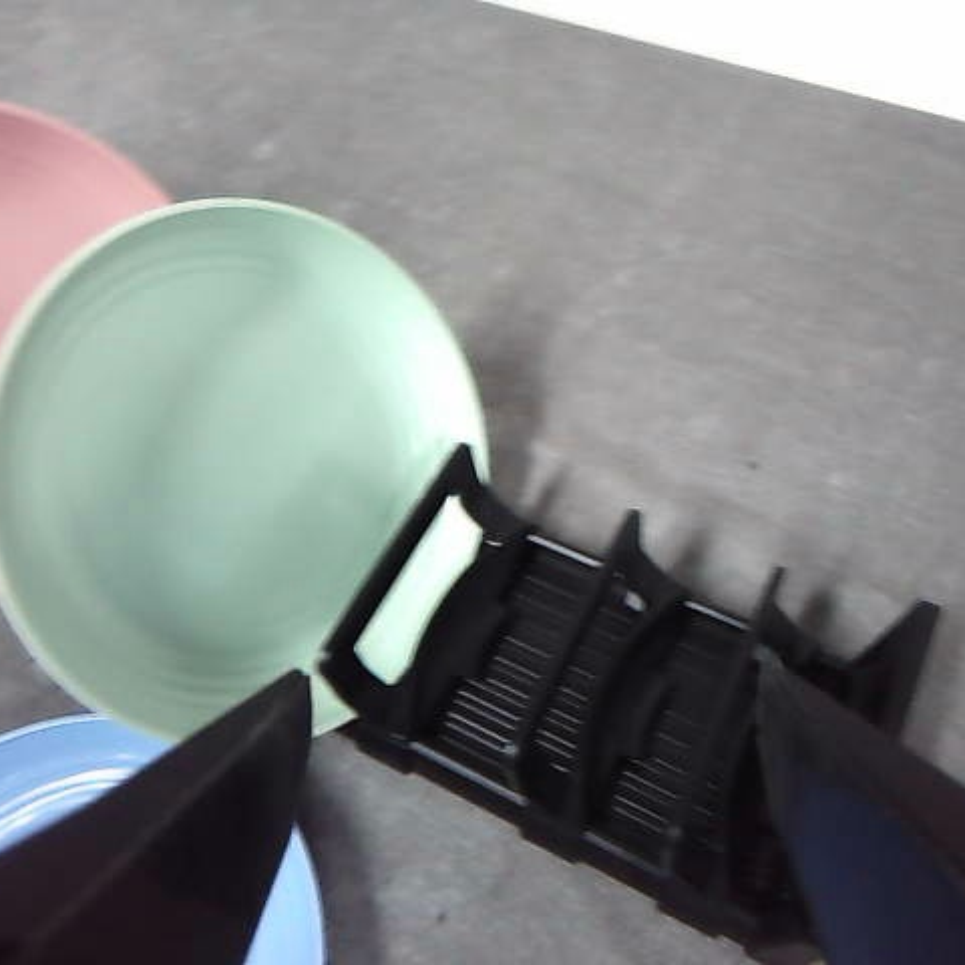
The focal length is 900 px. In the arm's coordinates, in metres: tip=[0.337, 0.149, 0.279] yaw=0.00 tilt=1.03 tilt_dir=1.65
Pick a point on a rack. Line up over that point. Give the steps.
Rack: pixel (626, 704)
Going straight down, the gripper lands: below the image
Offset right in the image ≈ 0.013 m
Offset up in the image ≈ 0.097 m
Image right, in the arm's axes = (cos(yaw), sin(yaw)) = (cos(0.00), sin(0.00)) = (1.000, 0.000)
Image up, in the arm's axes = (-sin(yaw), cos(yaw)) = (0.000, 1.000)
Move = offset right × image right + offset up × image up = 0.013 × (1.000, 0.000) + 0.097 × (0.000, 1.000) = (0.013, 0.097) m
Target = tip + move = (0.337, 0.149) + (0.013, 0.097) = (0.350, 0.246) m
Distance to move = √(0.013² + 0.097²) = 0.098 m
Already lined up (within 0.02 m)? 0.098 ≥ 0.02, so no
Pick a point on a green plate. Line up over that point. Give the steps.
Green plate: pixel (216, 463)
Going straight down, the gripper lands: below the image
Offset right in the image ≈ -0.139 m
Offset up in the image ≈ 0.164 m
Image right, in the arm's axes = (cos(yaw), sin(yaw)) = (cos(0.00), sin(0.00)) = (1.000, 0.000)
Image up, in the arm's axes = (-sin(yaw), cos(yaw)) = (0.000, 1.000)
Move = offset right × image right + offset up × image up = -0.139 × (1.000, 0.000) + 0.164 × (0.000, 1.000) = (-0.139, 0.164) m
Target = tip + move = (0.337, 0.149) + (-0.139, 0.164) = (0.198, 0.313) m
Distance to move = √((-0.139)² + 0.164²) = 0.215 m
Already lined up (within 0.02 m)? 0.215 ≥ 0.02, so no
